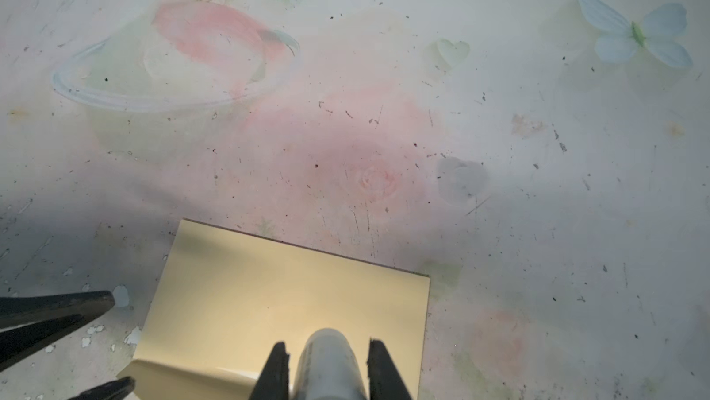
From the camera, how far is the white glue stick?
~7.9 centimeters.

What's the small translucent cap's width?
~4.5 centimeters.

How far are the small translucent cap at (461, 179) and the white glue stick at (327, 372) from each other?
~23.4 centimeters.

